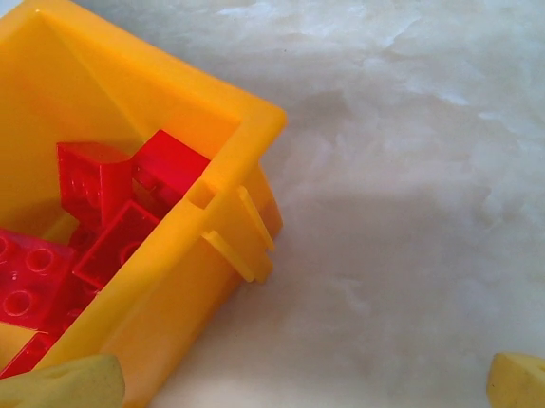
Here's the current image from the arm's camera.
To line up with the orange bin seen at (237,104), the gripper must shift left.
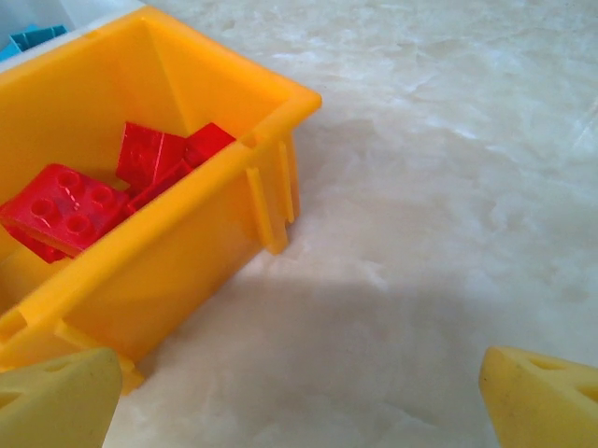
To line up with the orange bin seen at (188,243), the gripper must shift left.
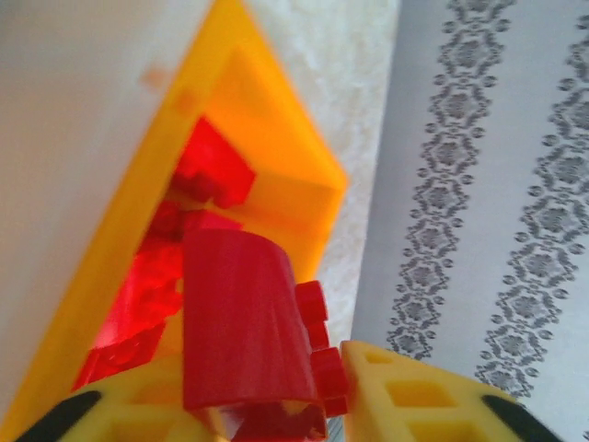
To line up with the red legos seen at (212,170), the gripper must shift left.
